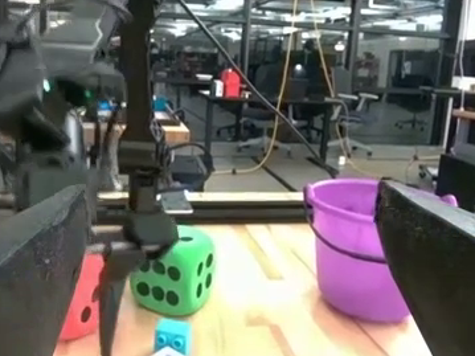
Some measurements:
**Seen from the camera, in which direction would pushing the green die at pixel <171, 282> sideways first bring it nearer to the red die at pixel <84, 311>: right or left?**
left

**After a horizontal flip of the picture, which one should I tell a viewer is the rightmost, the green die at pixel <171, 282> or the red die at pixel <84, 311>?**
the red die

